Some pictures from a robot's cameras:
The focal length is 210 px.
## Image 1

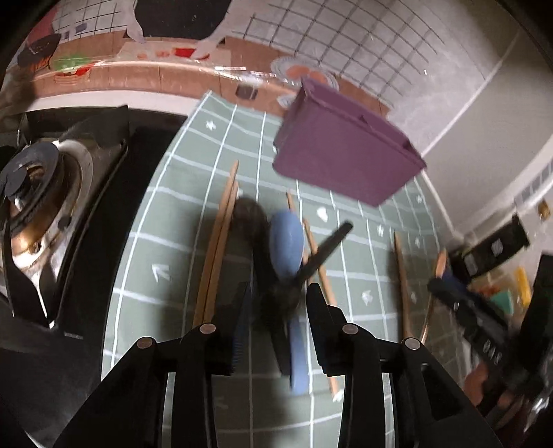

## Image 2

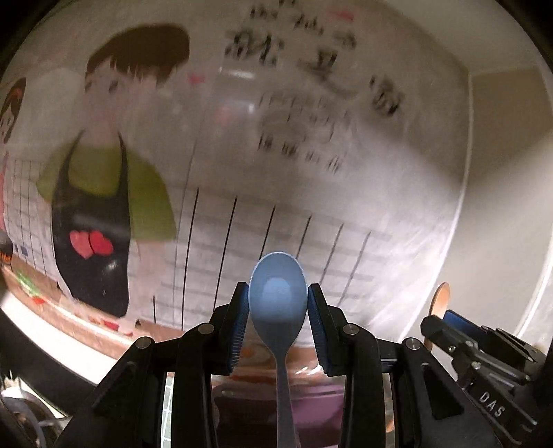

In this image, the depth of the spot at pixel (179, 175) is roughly 0.197 m.
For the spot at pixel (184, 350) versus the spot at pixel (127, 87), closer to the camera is the spot at pixel (184, 350).
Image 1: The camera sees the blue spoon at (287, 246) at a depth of 0.181 m.
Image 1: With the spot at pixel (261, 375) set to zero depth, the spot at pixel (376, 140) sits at 0.065 m.
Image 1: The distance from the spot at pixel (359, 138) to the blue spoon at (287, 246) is 0.137 m.
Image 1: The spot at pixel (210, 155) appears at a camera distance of 0.218 m.
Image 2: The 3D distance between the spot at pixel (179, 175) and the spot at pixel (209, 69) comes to 0.122 m.
